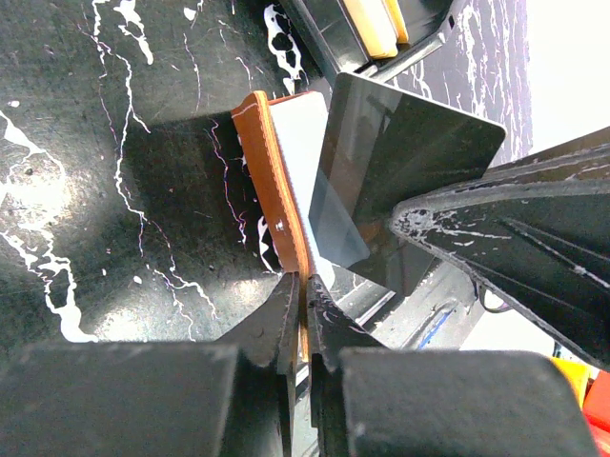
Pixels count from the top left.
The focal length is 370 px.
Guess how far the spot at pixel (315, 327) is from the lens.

89 millimetres.

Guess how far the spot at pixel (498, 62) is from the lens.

510 millimetres.

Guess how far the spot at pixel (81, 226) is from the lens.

154 millimetres.

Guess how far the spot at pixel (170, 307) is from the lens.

184 millimetres.

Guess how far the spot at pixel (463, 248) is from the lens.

126 millimetres.

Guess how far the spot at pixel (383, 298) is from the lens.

331 millimetres.

